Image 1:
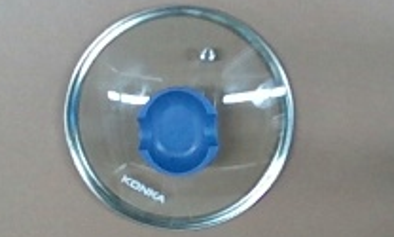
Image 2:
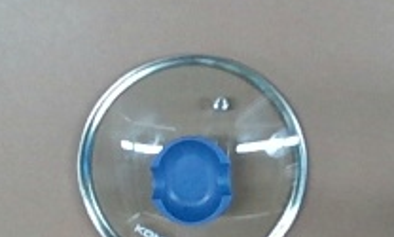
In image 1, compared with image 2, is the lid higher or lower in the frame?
Higher.

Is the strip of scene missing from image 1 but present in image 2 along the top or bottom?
Top.

